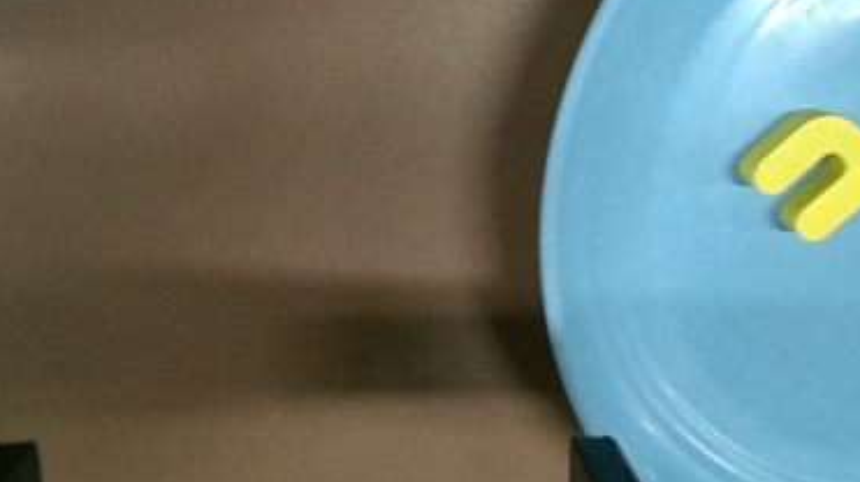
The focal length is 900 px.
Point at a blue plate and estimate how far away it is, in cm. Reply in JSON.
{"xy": [710, 332], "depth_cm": 19.9}
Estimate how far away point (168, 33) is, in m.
0.188
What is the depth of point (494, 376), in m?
0.206
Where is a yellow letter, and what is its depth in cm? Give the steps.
Position in the image: (814, 172)
Endpoints: (779, 125), (854, 213)
Span in the image = √((854 − 779)² + (213 − 125)²) = 116 px
Actual span ≈ 2.4 cm
Distance = focal length × actual span ÷ span in the image = 900 × 2.4 ÷ 116 = 18.6 cm
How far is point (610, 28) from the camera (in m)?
0.165
